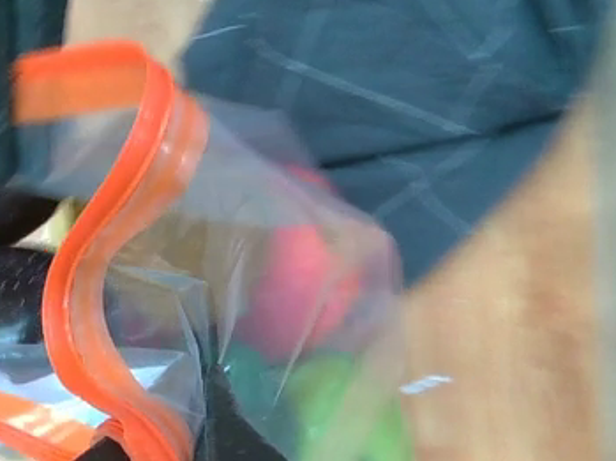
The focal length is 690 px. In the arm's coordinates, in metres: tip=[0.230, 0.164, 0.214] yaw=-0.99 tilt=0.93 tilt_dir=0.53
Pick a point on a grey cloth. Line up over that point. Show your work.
Grey cloth: at (413, 13)
Where the gripper would land: (185, 353)
Gap right in the image ~ 0.110 m
Gap up in the image ~ 0.167 m
Image right, in the arm's axes = (cos(yaw), sin(yaw)) = (cos(-0.99), sin(-0.99)) = (0.549, -0.836)
Image up, in the arm's axes = (-sin(yaw), cos(yaw)) = (0.836, 0.549)
Move = gap right * image right + gap up * image up = 0.110 * (0.549, -0.836) + 0.167 * (0.836, 0.549) = (0.200, 0.000) m
Goal = tip + move = (0.230, 0.164) + (0.200, 0.000) = (0.430, 0.164) m
Length of the move = sqrt(0.200**2 + 0.000**2) = 0.200 m
Already lined up (within 0.02 m)? 0.200 >= 0.02, so no
